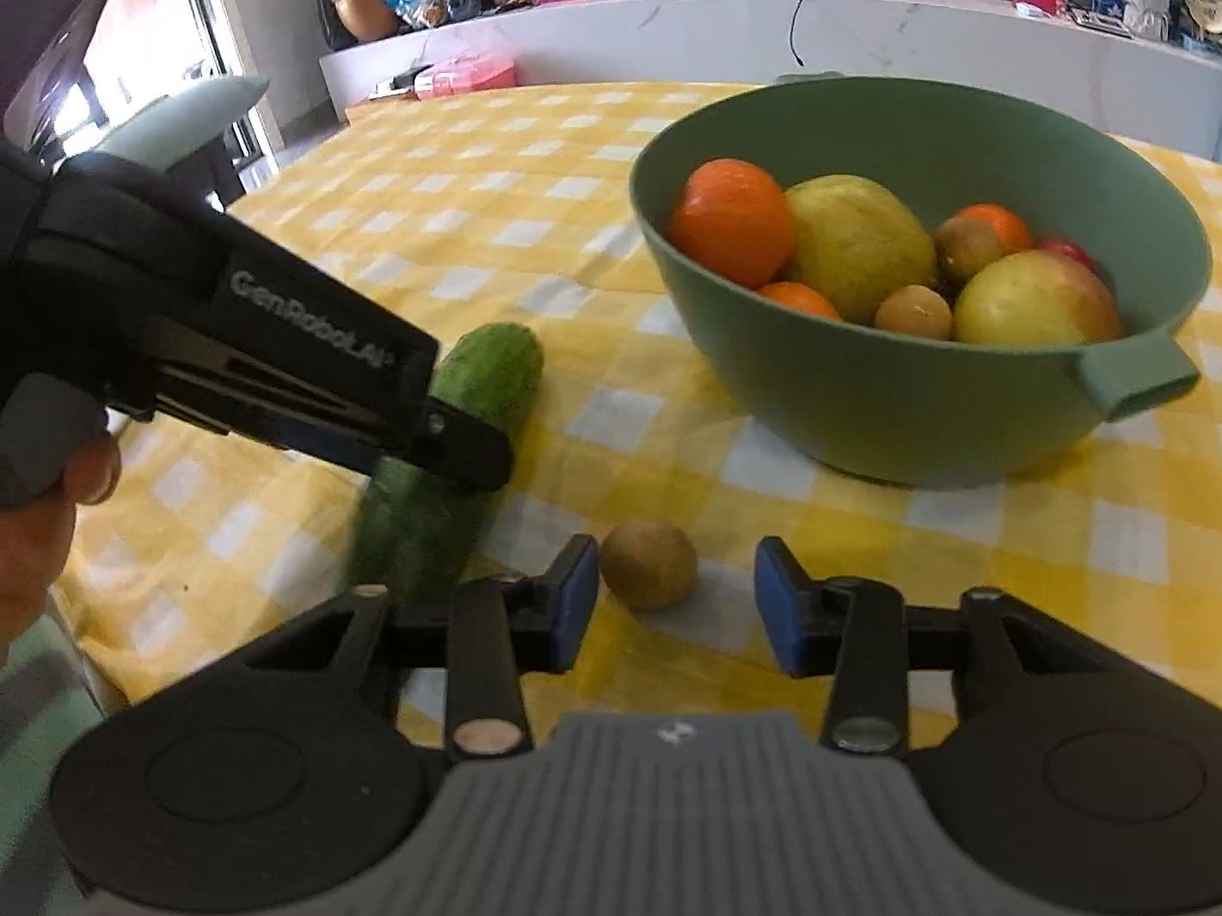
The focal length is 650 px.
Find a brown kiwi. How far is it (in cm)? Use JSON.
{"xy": [650, 563], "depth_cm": 16.4}
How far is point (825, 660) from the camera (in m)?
0.093
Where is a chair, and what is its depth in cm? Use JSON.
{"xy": [173, 129], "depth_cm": 60.9}
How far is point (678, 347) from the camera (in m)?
0.254
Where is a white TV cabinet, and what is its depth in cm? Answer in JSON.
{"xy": [775, 34], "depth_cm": 145.2}
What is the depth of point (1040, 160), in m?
0.228
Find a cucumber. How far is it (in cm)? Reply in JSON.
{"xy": [487, 370], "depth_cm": 20.9}
